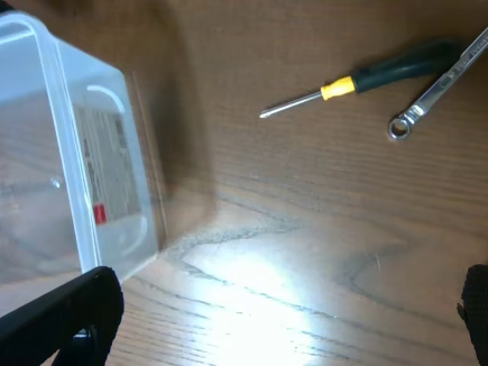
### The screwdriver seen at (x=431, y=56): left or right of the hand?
right

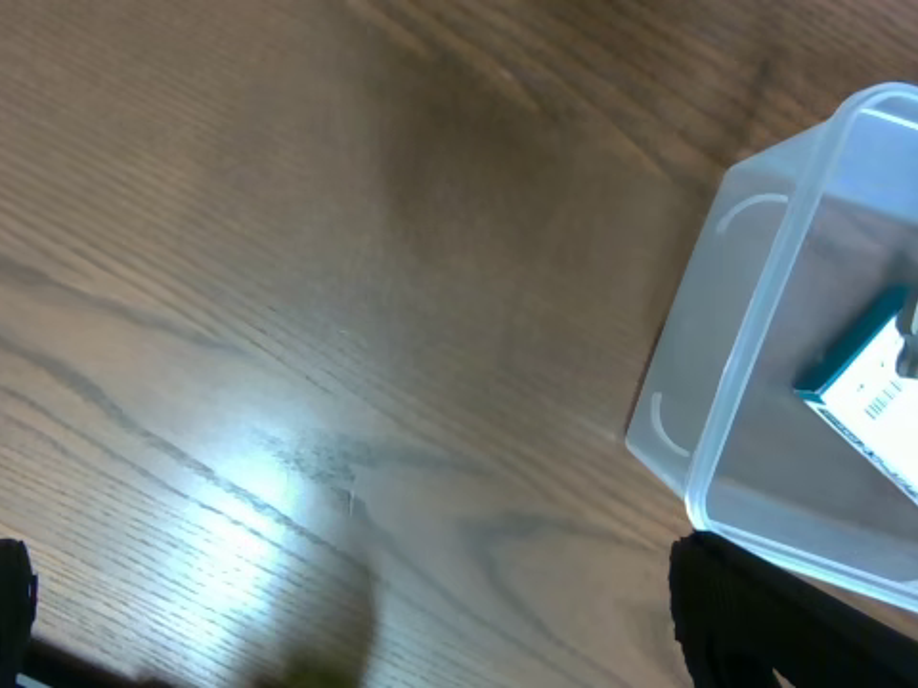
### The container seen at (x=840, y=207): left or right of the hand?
right

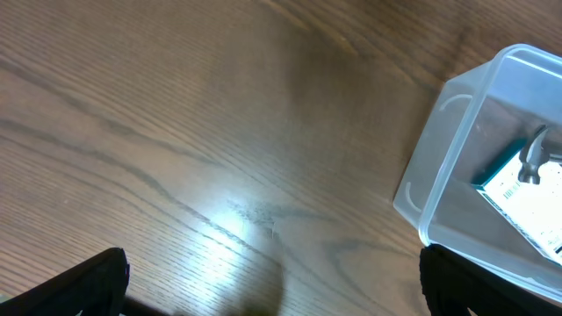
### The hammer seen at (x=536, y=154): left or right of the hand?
right

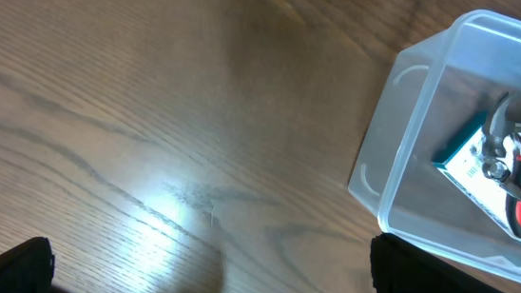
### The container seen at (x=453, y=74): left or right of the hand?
right

